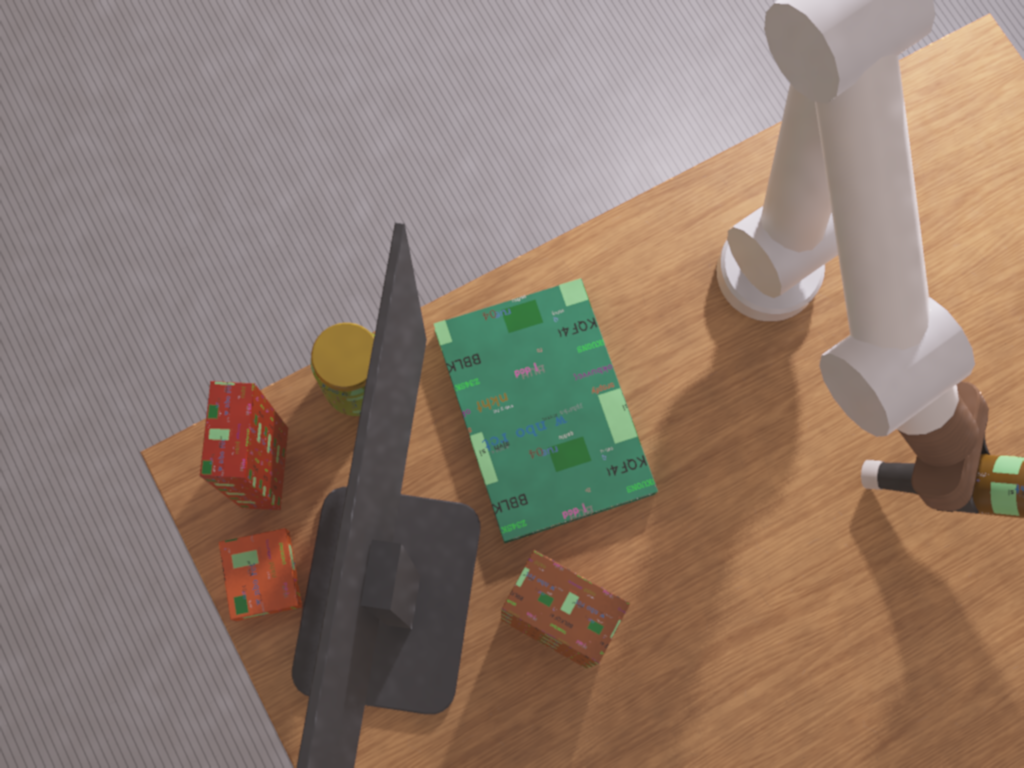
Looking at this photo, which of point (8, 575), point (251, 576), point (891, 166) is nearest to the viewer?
point (891, 166)

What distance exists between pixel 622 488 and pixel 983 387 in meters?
0.420

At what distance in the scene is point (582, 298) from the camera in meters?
1.365

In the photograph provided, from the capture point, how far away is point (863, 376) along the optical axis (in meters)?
1.027

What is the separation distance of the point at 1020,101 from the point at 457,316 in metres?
0.710

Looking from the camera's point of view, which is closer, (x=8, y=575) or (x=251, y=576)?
(x=251, y=576)

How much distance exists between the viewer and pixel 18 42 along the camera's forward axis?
225.9 centimetres

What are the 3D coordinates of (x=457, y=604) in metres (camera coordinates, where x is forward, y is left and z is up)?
(1.293, 0.057, -0.229)

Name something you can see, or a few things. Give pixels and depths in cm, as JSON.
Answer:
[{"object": "box", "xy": [244, 446], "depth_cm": 114.4}, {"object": "monitor", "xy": [383, 568], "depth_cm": 103.3}]

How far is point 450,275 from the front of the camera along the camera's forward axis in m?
2.158

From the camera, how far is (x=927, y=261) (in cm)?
140.5

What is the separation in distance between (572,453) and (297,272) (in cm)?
97.8

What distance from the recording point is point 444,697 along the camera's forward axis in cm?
127.0

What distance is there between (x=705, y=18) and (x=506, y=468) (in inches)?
50.64

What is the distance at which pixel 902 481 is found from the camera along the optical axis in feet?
4.215

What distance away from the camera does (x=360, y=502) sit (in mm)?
945

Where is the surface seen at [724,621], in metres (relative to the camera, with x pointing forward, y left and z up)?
(1.302, -0.222, -0.249)

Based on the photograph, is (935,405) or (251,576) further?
(251,576)
